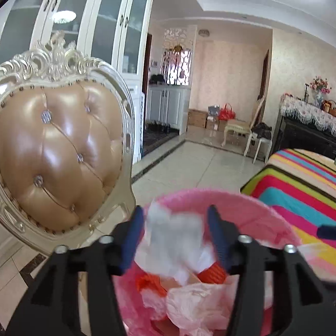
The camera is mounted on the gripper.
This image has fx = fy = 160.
Please tell me the depth of pixel <152, 158> as seen from the camera. (Unit: feet) Tell me briefly.
Answer: 7.1 ft or so.
Tell me the distance between the camera and the pink-lined bin near <218, 194>. (Unit: feet) Tell me briefly.
Answer: 0.7 ft, roughly.
Need to know the nearer one: pixel <180, 96> or the tiled floor near <196, 165>. Answer in a sentence.
Answer: That's the tiled floor near <196, 165>.
